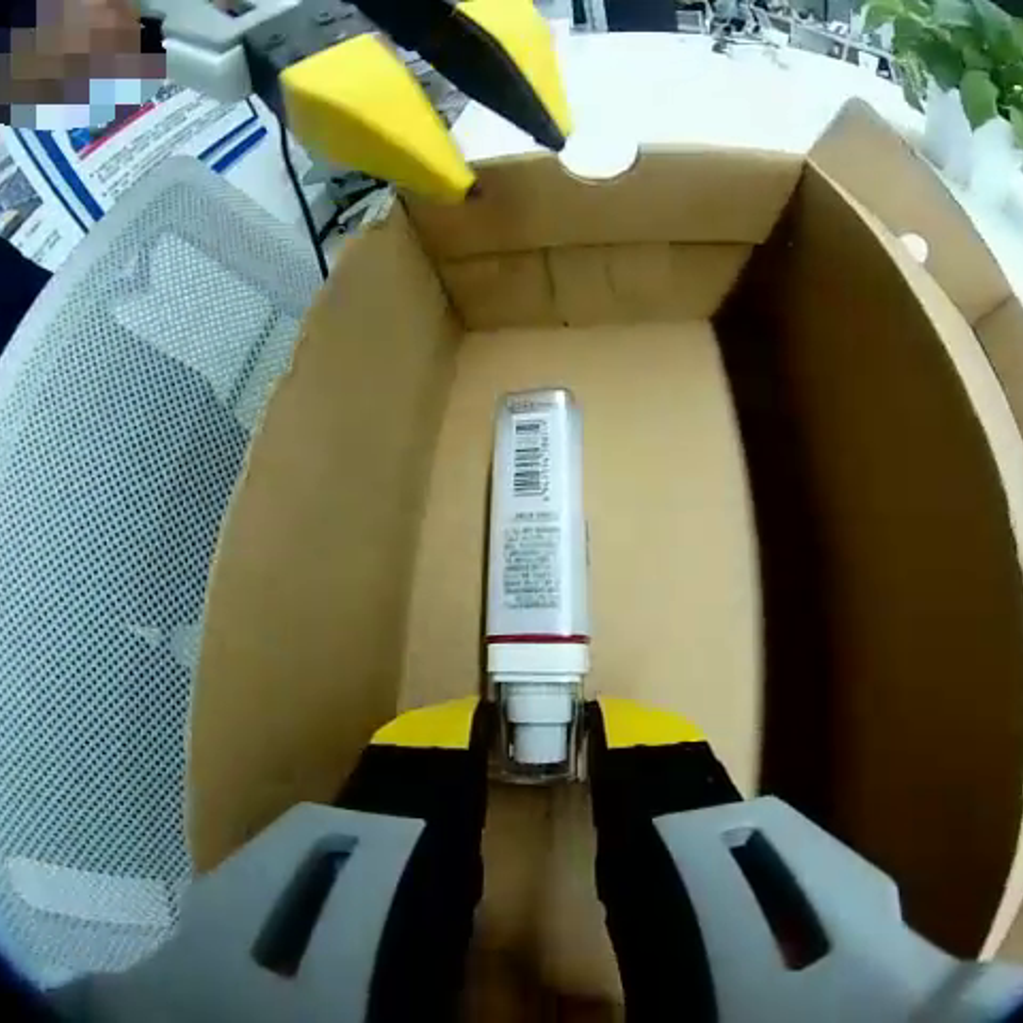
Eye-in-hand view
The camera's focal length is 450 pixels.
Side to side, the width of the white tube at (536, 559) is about 29 mm.
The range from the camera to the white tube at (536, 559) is 127 mm.
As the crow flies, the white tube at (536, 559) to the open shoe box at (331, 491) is 61 mm.
